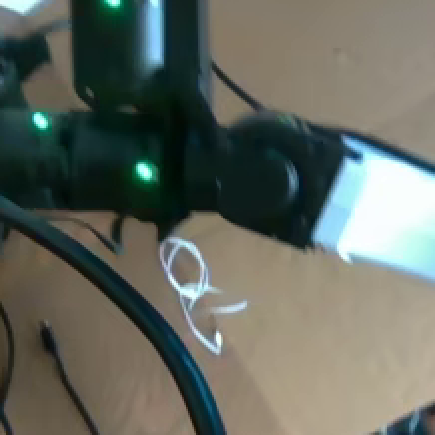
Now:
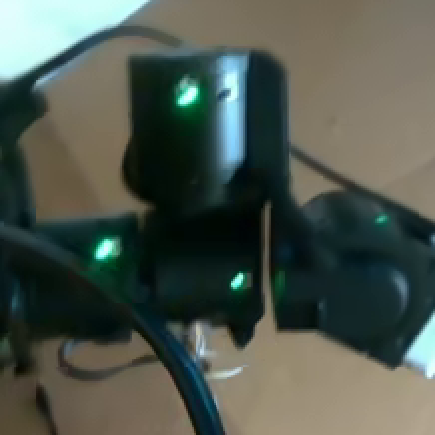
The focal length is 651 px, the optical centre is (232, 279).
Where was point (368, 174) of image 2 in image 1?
[373, 106]
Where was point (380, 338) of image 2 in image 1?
moved
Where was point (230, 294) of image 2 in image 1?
moved
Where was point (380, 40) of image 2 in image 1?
out of view
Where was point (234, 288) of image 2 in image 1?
moved
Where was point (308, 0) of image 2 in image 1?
out of view
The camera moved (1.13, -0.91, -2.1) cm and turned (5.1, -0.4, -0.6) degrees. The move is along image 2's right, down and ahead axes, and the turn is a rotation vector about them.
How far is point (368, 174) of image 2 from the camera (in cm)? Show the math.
Match in image 1: (373, 106)
Lens distortion: small
With the camera's turn undone = (373, 106) rotated by (-5.1, 0.4, 0.6) degrees = (376, 168)
Shift in x = 376 − 368 = 8 px, too small to triangulate
Depth ≈ 94.4 cm
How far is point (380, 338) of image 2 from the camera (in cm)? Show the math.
Match in image 1: it moved, so can't triangulate
Depth ≈ 28.0 cm
